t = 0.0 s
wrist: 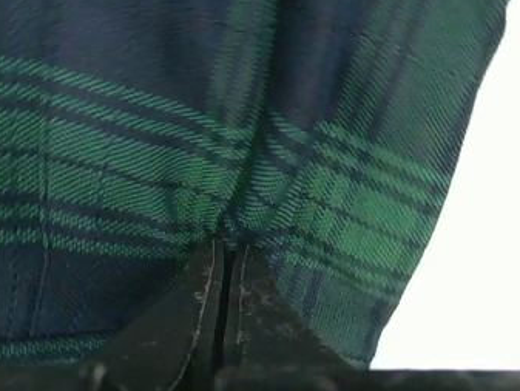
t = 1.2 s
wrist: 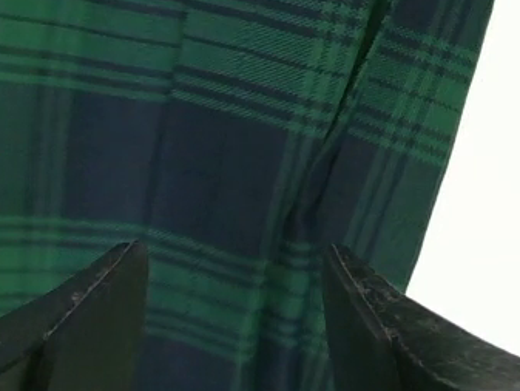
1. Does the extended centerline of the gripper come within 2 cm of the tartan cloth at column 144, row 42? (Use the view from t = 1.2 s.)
No.
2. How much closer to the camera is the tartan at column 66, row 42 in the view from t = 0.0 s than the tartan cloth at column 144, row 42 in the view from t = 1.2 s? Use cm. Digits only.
8.0
